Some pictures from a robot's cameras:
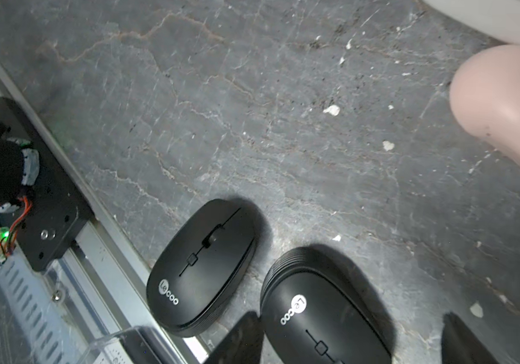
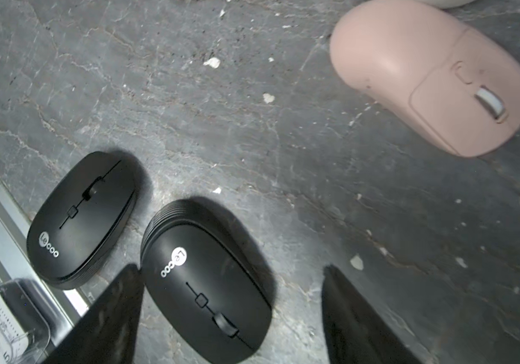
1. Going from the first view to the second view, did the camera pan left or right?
right
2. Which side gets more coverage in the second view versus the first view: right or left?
right
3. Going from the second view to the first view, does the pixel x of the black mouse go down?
no
